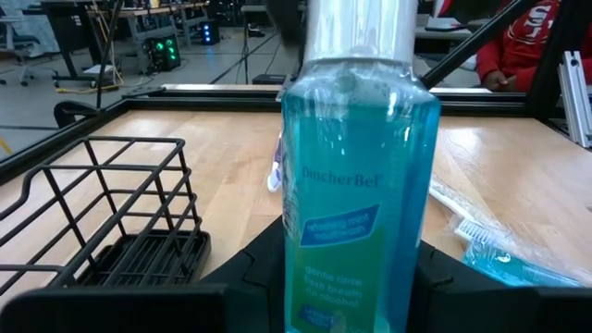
1. How far away from the viewer does the point at column 533, row 248 sit (inches)? A rough figure will do. Don't use digits.
nine inches
2. The point at column 577, row 100 — depth (inches)? A rough figure will do. Don't use digits.
seventeen inches
3. Camera-to-point at column 4, row 117 range (inches)? A rough figure will do. Don't use digits.
one hundred sixteen inches
4. I'd like the distance from the camera to the point at column 389, row 22. In inches, please. A rough figure will do. Don't use digits.
two inches
5. how far away is the point at column 83, row 243 from the camera in this shot
In inches, please. A rough figure will do. Don't use digits.
eight inches
6. Is it the point at column 27, row 72 or the point at column 288, row 137 that's closer to the camera?
the point at column 288, row 137
7. How far from the point at column 83, row 243 is the point at column 288, row 137 (inches)? A rough figure will do. Don't use digits.
eight inches
8. What's the as-the-crow-flies distance from the point at column 27, row 72 to the point at column 533, row 248 (inches)? A rough figure will do. Don't use digits.
two hundred fifteen inches
